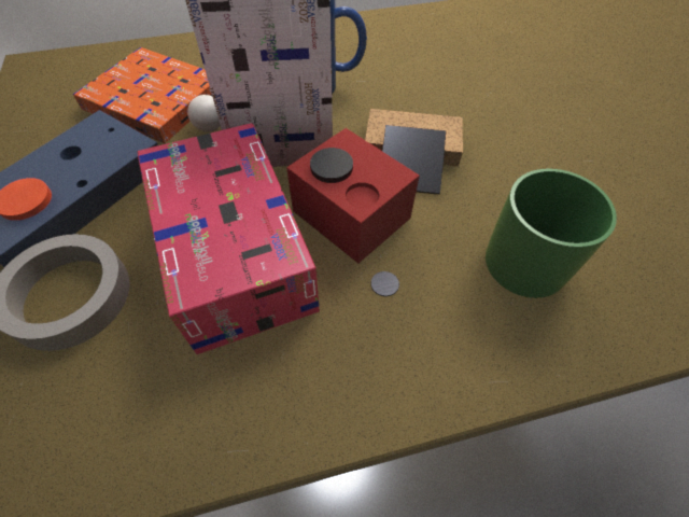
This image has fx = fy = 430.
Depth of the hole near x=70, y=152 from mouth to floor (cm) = 1.3
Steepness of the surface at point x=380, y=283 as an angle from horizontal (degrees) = 0
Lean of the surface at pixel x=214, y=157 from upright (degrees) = 90
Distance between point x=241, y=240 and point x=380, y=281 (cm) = 13.1
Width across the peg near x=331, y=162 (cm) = 3.8
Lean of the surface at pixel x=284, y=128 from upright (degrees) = 0
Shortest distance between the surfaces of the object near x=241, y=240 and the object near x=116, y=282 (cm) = 4.3
